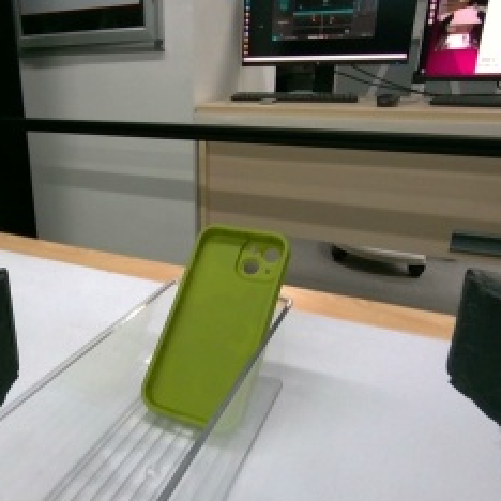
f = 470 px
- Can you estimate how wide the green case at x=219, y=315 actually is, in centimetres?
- 7 cm
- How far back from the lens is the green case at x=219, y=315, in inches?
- 14 in
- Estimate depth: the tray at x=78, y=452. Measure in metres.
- 0.29 m
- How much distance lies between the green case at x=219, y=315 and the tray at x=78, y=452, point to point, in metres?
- 0.13 m
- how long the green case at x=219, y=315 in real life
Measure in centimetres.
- 15 cm
